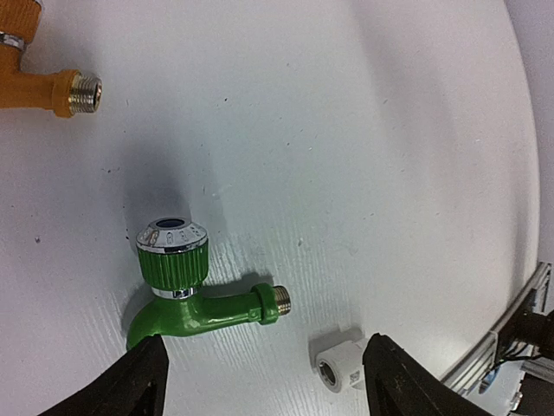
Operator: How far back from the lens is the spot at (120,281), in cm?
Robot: 15.9 centimetres
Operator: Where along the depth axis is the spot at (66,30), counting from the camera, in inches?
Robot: 5.2 inches
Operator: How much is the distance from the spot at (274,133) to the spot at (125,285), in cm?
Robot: 13.7 centimetres
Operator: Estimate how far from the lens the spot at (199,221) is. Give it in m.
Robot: 0.178 metres
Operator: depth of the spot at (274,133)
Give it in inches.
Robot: 7.6 inches
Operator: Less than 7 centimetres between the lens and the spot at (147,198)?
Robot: No
